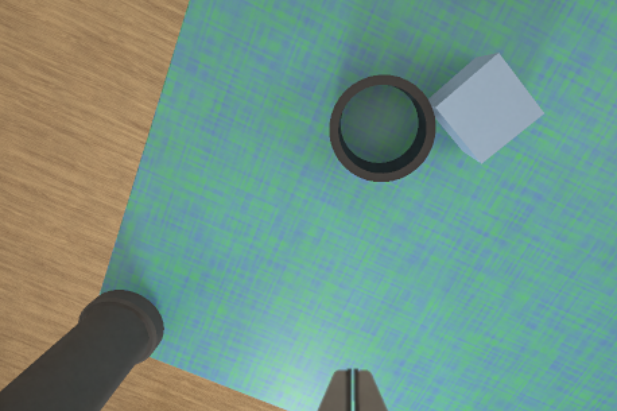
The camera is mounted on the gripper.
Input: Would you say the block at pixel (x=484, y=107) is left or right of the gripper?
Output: right
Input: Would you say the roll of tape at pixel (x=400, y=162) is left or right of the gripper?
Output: right
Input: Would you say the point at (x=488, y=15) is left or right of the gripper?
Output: right
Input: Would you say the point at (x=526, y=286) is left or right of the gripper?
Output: right
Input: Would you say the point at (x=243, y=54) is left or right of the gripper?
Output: left
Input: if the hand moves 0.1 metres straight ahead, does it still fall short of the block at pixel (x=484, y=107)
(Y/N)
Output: Y
